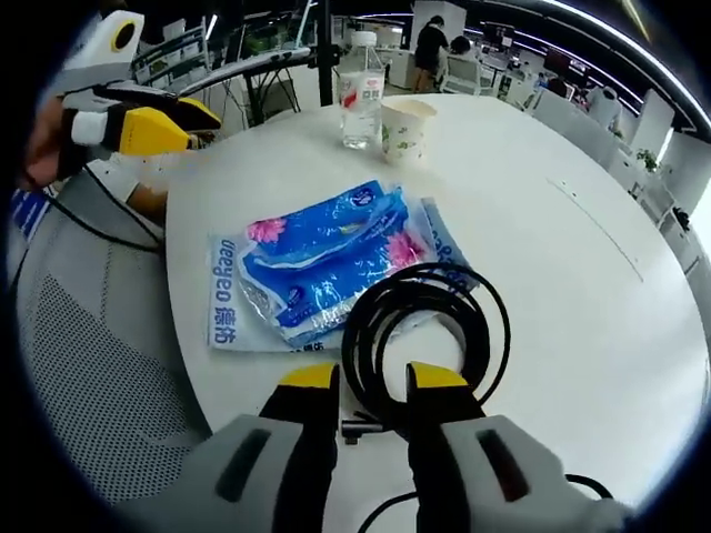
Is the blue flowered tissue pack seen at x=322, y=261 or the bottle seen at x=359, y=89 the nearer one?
The blue flowered tissue pack.
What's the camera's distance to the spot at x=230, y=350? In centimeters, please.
14.4 centimeters.
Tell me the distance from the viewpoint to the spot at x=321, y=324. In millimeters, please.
147 millimeters.
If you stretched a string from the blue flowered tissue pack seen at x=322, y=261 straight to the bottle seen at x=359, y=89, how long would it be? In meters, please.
0.230 meters.
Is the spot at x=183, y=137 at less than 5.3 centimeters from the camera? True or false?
False.
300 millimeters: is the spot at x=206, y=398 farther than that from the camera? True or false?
False.
